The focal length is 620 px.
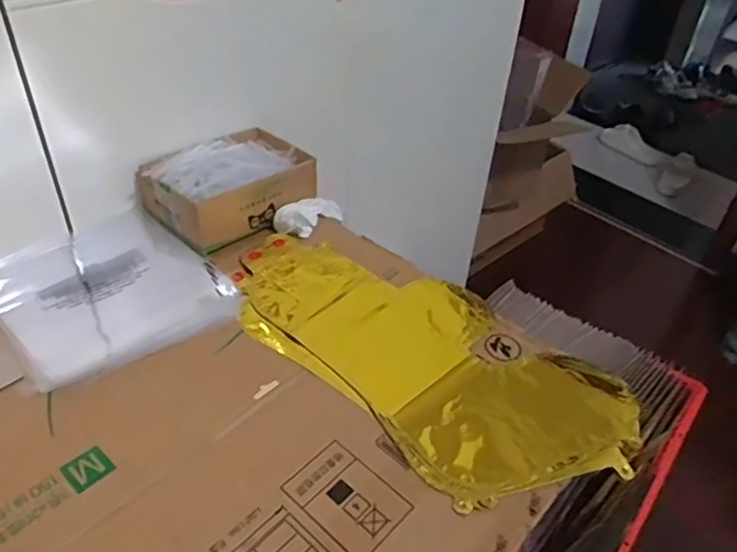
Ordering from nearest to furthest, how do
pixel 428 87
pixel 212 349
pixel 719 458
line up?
1. pixel 212 349
2. pixel 428 87
3. pixel 719 458

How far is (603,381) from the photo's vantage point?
0.627 m

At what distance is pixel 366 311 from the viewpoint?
0.678 m

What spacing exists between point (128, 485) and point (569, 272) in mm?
1814

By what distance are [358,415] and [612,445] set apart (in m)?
0.237

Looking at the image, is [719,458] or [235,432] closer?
[235,432]

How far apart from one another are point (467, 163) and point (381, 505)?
3.794ft

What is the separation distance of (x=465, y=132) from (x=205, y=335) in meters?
1.004

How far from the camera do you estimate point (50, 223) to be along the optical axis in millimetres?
717

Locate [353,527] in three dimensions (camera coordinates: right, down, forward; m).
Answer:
(-0.012, 0.199, 0.488)

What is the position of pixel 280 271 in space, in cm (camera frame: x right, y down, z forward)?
(-10.1, -0.5, 70.9)

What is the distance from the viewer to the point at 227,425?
21.83 inches

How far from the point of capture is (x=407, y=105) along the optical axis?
1473mm

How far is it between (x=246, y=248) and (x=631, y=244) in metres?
1.737

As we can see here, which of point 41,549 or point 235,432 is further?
point 235,432

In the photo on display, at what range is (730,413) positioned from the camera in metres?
1.748

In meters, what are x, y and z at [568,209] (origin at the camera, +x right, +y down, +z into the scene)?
(0.663, -0.221, 2.044)

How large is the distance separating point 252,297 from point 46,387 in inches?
8.71

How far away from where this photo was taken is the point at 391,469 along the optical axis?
1.743 feet

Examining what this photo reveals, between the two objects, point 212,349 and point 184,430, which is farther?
point 212,349

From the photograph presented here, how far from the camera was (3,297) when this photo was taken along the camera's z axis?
703 mm

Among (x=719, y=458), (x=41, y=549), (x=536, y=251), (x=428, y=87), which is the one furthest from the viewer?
(x=536, y=251)

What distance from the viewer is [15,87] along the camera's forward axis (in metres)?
0.629
